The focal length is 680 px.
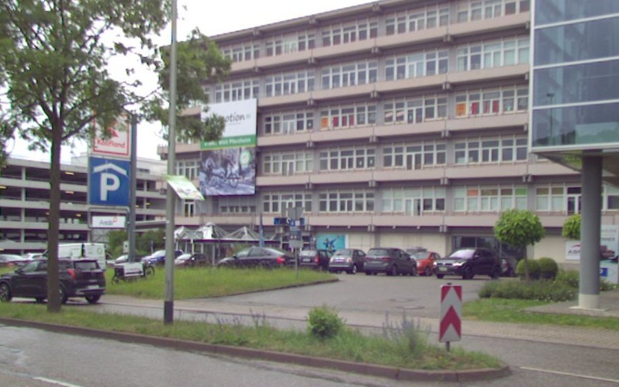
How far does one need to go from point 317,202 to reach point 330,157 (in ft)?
15.5

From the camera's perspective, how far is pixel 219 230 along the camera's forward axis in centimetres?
7920

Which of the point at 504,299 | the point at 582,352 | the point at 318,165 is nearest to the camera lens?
the point at 582,352

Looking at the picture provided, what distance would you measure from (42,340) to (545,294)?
14.9 meters

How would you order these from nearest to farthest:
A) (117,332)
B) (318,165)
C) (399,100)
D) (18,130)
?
(117,332)
(18,130)
(399,100)
(318,165)

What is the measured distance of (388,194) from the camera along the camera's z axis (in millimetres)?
67684

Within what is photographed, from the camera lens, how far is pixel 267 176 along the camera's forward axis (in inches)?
2998

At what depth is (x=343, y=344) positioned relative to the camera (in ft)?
33.1

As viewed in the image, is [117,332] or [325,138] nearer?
[117,332]

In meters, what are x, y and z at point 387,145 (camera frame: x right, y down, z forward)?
(7.65, -4.54, 67.94)

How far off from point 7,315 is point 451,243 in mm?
50876

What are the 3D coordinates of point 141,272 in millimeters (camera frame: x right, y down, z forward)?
(-7402, 3386, 29772)

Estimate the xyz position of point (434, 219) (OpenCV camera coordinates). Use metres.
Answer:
(11.42, 2.39, 63.23)

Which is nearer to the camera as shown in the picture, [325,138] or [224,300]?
[224,300]

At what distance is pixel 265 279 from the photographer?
2733cm

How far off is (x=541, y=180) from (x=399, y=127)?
45.9 feet

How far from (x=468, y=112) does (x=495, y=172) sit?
653 centimetres

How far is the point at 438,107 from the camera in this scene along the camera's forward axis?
65.3m

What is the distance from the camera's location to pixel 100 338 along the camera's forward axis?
12.9 metres

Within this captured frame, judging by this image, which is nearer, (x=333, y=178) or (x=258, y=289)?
(x=258, y=289)

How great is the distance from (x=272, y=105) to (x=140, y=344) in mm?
63629

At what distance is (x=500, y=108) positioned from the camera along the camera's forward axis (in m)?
61.8

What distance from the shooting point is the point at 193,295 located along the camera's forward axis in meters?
25.4
